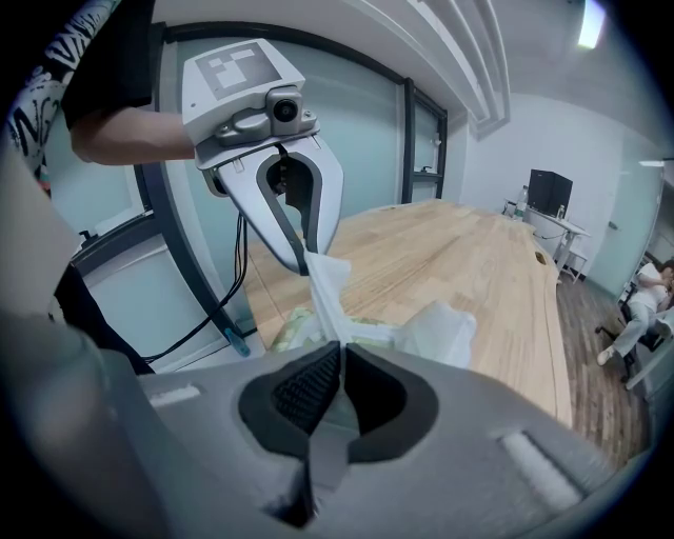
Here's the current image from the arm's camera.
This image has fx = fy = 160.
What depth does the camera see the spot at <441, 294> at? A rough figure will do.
24 centimetres.
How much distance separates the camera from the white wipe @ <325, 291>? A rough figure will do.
10 centimetres.
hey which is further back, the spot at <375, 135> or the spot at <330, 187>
The spot at <375, 135>.
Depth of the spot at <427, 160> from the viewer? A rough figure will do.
159 centimetres.
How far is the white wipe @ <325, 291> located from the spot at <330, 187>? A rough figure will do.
8 centimetres.
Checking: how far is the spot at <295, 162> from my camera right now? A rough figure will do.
11 centimetres.
